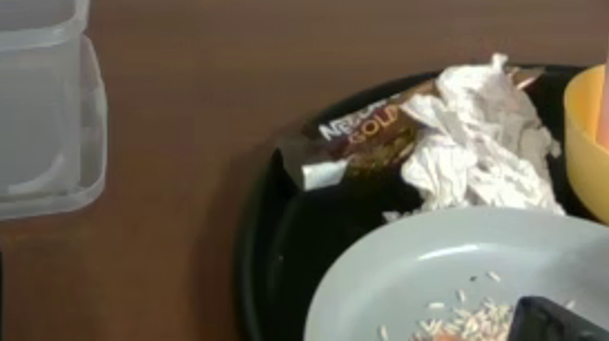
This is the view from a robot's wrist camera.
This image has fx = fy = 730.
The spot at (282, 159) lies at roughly 0.39 meters from the camera.
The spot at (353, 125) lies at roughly 0.39 meters from the camera.
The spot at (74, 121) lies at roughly 0.35 meters from the camera.
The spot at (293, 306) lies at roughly 0.33 meters from the camera.
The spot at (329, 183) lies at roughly 0.38 meters from the camera.
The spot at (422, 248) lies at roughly 0.35 meters from the camera.
